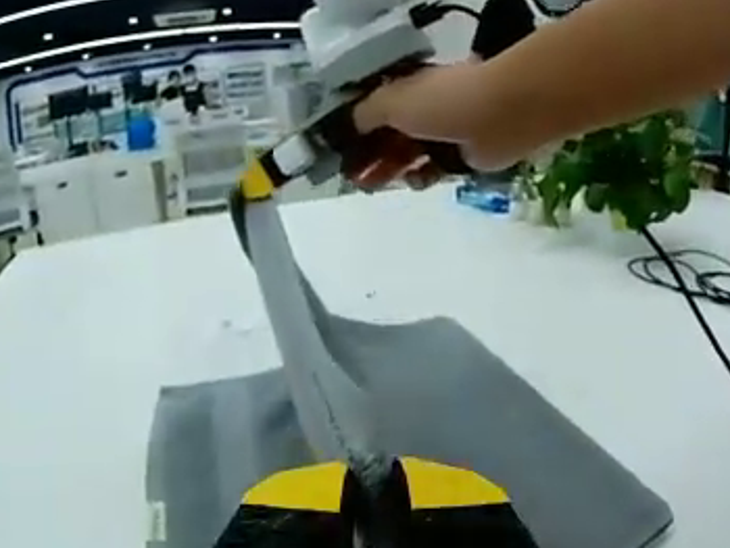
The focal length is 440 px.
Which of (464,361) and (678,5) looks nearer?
(678,5)

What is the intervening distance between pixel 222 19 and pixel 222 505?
253.68 inches

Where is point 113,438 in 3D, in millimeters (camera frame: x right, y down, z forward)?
(-245, 159, 357)

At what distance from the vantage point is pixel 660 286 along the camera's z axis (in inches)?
24.81

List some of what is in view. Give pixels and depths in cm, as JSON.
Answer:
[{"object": "flat grey cloth towel", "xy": [509, 440], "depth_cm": 35.6}]

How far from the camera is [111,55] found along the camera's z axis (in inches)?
198.09

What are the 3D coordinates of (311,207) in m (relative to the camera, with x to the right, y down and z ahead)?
(-0.138, -0.171, 1.128)

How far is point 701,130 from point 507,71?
1.991 meters

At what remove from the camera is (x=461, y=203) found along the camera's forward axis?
3.722ft

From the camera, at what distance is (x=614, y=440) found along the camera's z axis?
0.337m

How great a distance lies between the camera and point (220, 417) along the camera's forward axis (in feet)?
1.302

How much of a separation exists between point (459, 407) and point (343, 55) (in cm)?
32.3

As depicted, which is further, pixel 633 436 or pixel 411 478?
pixel 633 436

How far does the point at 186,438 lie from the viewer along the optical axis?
366 mm

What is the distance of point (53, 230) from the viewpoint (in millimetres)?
2330

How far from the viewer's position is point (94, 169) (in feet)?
7.789

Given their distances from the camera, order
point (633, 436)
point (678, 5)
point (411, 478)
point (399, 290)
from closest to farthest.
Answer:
1. point (411, 478)
2. point (678, 5)
3. point (633, 436)
4. point (399, 290)

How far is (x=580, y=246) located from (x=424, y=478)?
835mm
